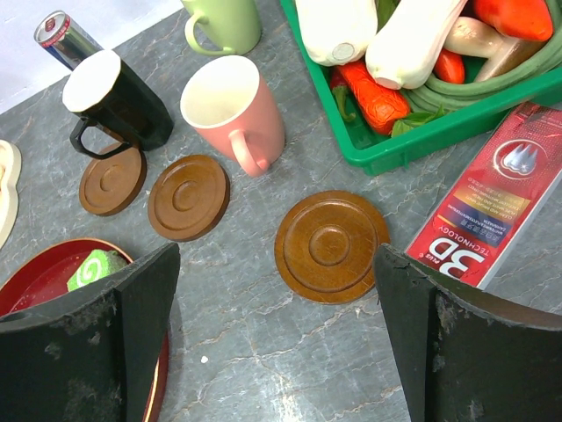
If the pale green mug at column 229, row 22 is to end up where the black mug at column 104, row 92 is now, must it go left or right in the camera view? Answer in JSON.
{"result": "left"}
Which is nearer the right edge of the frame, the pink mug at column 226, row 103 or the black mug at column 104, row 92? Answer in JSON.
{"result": "the pink mug"}
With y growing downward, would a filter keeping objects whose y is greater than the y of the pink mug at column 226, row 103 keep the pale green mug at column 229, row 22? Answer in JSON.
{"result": "no"}
